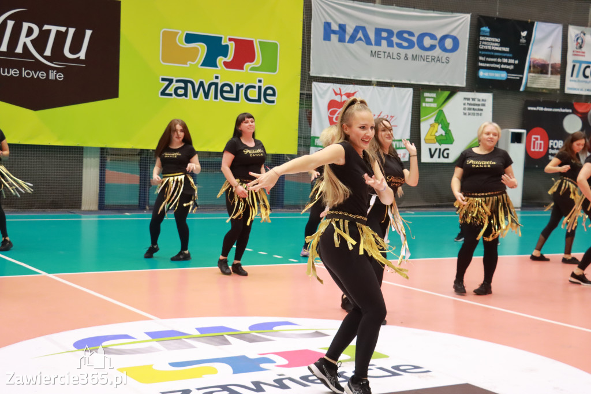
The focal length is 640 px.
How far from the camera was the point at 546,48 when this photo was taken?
16.0m

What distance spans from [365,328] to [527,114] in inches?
545

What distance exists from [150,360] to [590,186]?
6461 millimetres

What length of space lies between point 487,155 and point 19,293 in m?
4.87

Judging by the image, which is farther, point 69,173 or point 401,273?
point 69,173

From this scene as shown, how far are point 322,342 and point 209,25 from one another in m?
9.31

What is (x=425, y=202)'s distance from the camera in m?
15.6

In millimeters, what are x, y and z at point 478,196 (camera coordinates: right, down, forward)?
(1933, -3, 6793)

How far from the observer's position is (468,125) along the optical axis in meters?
15.4

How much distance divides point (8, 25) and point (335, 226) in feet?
31.5

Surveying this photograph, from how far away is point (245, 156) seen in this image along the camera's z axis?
7.33m

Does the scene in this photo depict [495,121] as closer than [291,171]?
No

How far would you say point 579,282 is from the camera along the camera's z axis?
7.63 meters

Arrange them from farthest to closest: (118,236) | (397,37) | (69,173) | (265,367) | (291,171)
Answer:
(397,37) → (69,173) → (118,236) → (265,367) → (291,171)

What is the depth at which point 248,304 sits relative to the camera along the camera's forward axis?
6.04 m

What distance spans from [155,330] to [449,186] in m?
11.9

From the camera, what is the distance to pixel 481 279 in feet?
25.7

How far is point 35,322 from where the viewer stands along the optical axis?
5.12 meters

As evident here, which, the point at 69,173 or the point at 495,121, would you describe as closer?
the point at 69,173

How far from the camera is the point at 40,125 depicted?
11586 millimetres

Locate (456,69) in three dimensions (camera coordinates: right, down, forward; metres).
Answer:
(3.79, -3.00, 15.13)

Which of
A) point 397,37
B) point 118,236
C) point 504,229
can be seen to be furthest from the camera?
point 397,37

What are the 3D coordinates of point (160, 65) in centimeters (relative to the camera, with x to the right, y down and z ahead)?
(-261, -254, 1240)
